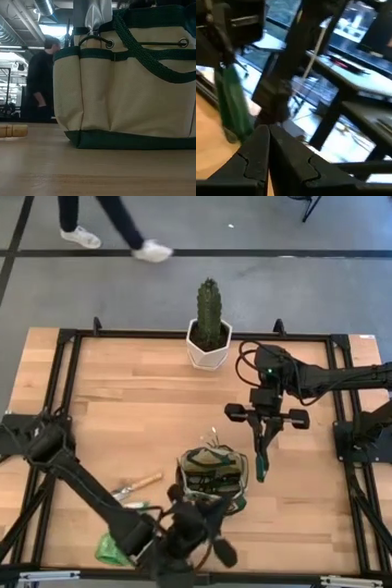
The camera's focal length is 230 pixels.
The image puts the point at (388,34) at a depth of 1063 mm.
From where the picture was taken, the point at (209,8) is about 225 mm away.
The point at (388,53) and the point at (344,168) differ in depth, and the closer of them is the point at (344,168).
The point at (322,142) lies at roughly 1158 mm from the camera.
The distance between the camera and the point at (357,95) comes out to 1075 mm.
A straight line from the point at (344,168) to the point at (209,8) would be 394 mm long.
From the viewpoint of this photo, the point at (335,60) is 1309 mm away.
The distance separating the point at (388,34) and the point at (388,53) is roughly 102 mm.
